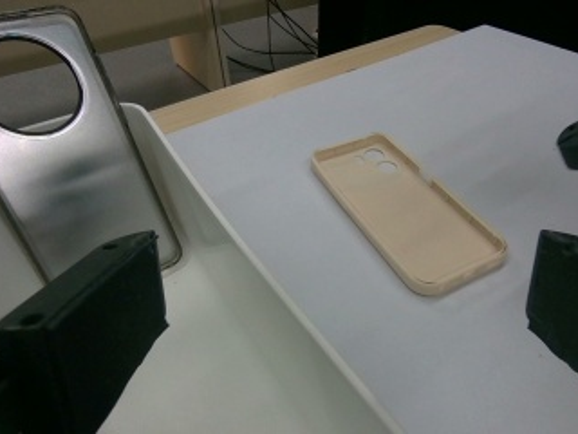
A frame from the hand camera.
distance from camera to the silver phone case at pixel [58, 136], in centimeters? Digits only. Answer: 23.5
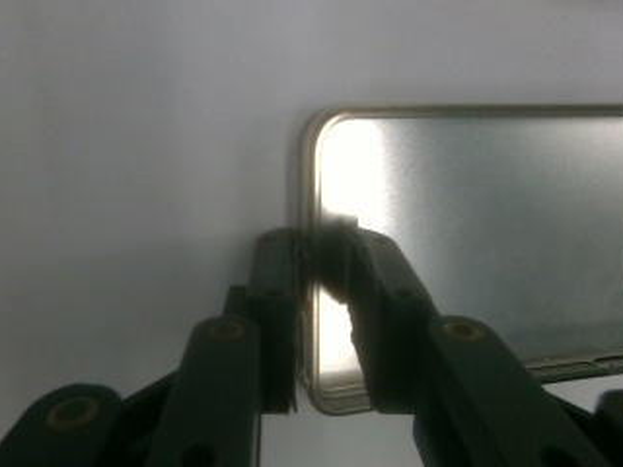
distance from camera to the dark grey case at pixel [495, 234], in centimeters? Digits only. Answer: 12.4
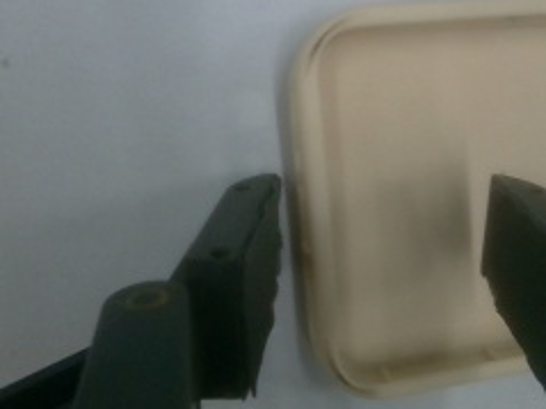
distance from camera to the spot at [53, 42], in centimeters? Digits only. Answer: 10.0
